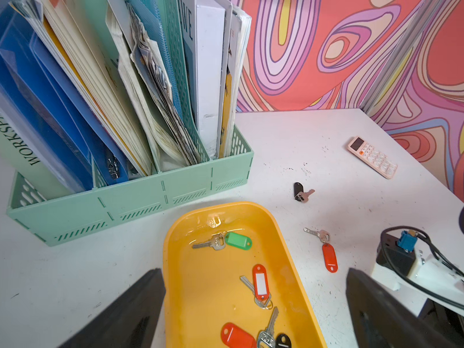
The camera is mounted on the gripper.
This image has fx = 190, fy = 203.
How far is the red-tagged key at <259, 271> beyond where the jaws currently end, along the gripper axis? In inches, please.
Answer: ~5.9 inches
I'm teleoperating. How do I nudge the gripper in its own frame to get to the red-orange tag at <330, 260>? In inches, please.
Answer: right: 5.5 inches, down: 8.1 inches and forward: 7.2 inches
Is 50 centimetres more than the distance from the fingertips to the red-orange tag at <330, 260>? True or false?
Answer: true
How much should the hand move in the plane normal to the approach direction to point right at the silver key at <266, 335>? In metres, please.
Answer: right: 0.018 metres and down: 0.217 metres
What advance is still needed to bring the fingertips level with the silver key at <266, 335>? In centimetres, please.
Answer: ~7.9 centimetres
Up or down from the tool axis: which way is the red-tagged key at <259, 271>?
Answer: down
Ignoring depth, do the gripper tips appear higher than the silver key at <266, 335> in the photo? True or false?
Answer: true
